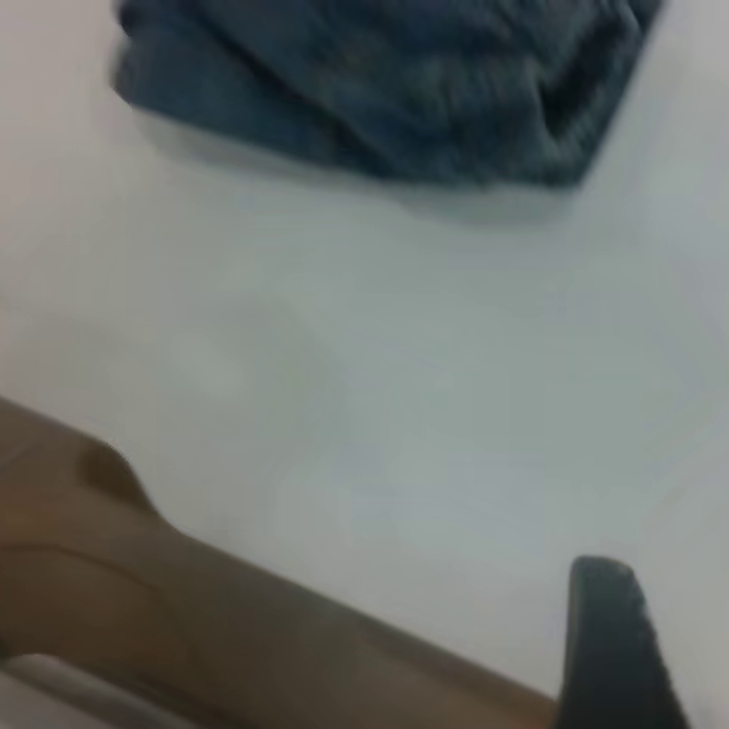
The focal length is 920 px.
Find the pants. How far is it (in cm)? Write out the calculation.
Position in the image: (389, 78)
Opposite edges: (120, 94), (623, 94)
Apparent span = 623 − 120 = 503 px
Actual span ≈ 24.5 cm
Distance = focal length × actual span / apparent span = 920 × 24.5 / 503 = 44.8 cm
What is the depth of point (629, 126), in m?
0.476
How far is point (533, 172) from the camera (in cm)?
44.5
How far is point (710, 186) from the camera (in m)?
0.465
